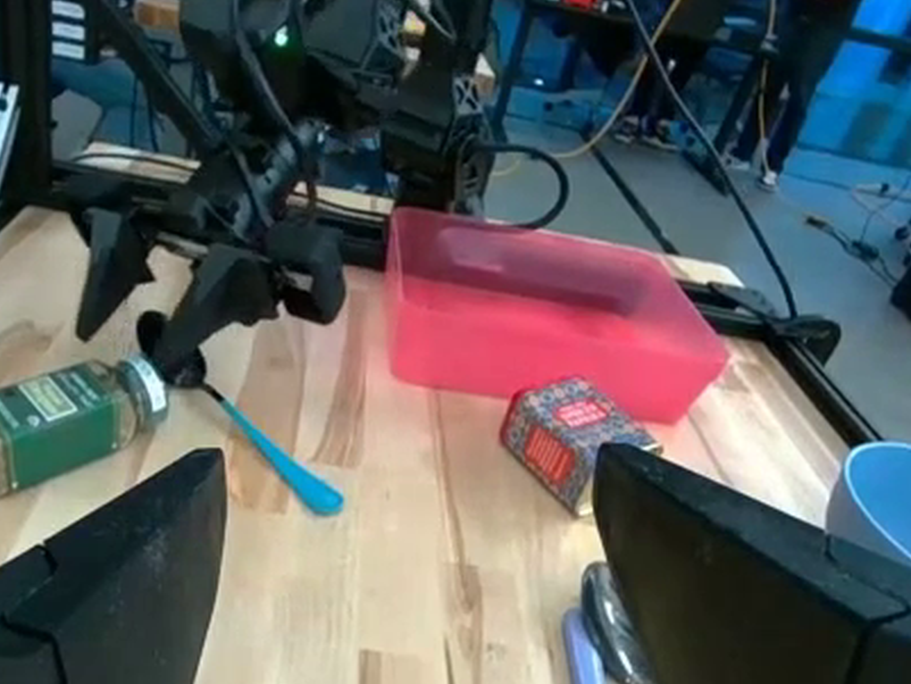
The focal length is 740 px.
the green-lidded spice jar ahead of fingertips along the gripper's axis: 9.9 inches.
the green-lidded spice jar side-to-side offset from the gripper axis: 6.7 inches left.
